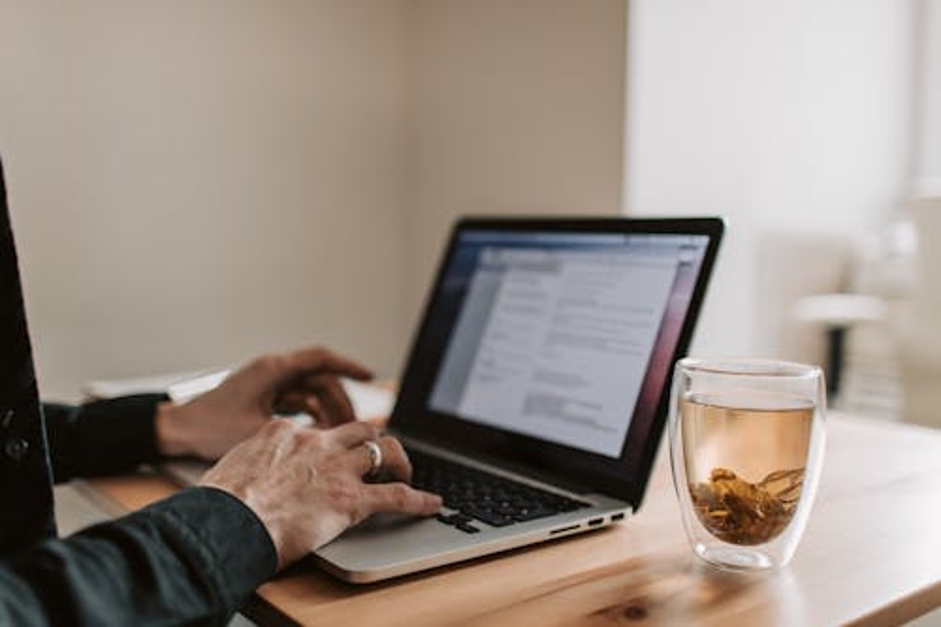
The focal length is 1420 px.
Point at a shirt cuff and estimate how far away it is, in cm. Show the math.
Location: (219, 541)
Edges: (174, 496), (262, 582)
Size in pixels = √((262 − 174)² + (582 − 496)²) = 123 px
Physical size ≈ 6.4 cm
Depth = focal length × physical size / size in pixels = 1420 × 6.4 / 123 = 73.9 cm
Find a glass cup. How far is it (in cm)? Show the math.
Location: (746, 456)
Edges: (744, 569), (748, 360)
Size in pixels = √((748 − 744)² + (569 − 360)²) = 209 px
Physical size ≈ 11.3 cm
Depth = focal length × physical size / size in pixels = 1420 × 11.3 / 209 = 76.8 cm
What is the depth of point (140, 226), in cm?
124.9
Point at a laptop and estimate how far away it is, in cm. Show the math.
Location: (537, 385)
Edges: (375, 580), (657, 219)
Size in pixels = √((657 − 375)² + (580 − 219)²) = 458 px
Physical size ≈ 30.5 cm
Depth = focal length × physical size / size in pixels = 1420 × 30.5 / 458 = 94.6 cm
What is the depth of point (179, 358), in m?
1.298
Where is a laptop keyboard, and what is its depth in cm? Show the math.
Location: (484, 494)
Edges: (413, 477), (588, 505)
Size in pixels = √((588 − 413)² + (505 − 477)²) = 177 px
Physical size ≈ 10.8 cm
Depth = focal length × physical size / size in pixels = 1420 × 10.8 / 177 = 86.6 cm
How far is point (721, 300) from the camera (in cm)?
130.1
